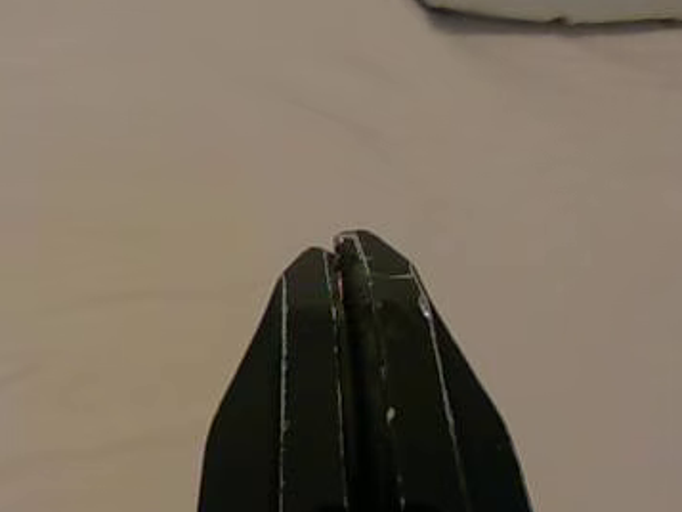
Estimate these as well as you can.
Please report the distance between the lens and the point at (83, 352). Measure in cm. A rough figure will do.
roughly 24 centimetres
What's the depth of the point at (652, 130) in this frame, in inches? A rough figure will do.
roughly 12 inches
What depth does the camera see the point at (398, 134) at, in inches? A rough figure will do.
roughly 12 inches
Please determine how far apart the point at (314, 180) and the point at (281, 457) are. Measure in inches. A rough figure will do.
roughly 9 inches
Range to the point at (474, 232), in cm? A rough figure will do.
roughly 27 centimetres
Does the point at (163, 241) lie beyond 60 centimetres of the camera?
no
